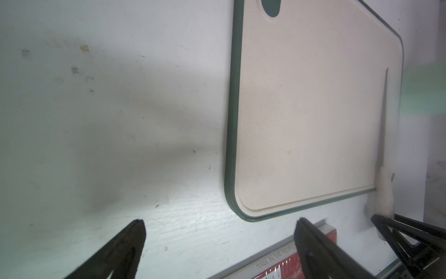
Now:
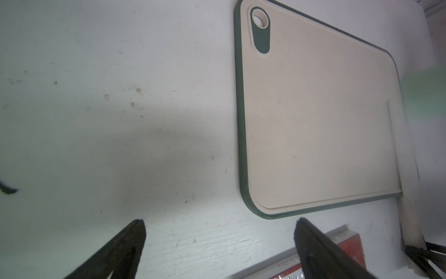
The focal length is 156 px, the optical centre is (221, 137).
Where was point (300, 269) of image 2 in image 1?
[278, 268]
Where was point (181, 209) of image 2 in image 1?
[150, 214]
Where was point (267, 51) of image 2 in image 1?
[275, 14]
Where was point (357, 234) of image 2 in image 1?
[335, 229]
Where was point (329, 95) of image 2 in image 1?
[334, 83]
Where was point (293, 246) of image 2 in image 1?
[274, 243]
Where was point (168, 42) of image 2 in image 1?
out of view
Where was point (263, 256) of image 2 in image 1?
[243, 256]
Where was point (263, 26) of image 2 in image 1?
out of view
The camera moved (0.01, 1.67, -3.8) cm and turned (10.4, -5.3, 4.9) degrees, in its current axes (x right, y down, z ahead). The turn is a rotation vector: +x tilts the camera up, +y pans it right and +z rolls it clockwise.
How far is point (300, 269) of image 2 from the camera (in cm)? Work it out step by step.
Same point in image 1: (278, 268)
Lens distortion: small, but non-square pixels can throw off triangulation
Depth: about 17.5 cm
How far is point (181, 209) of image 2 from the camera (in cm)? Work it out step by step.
Same point in image 1: (150, 214)
Lens distortion: small, but non-square pixels can throw off triangulation
Depth: about 15.1 cm
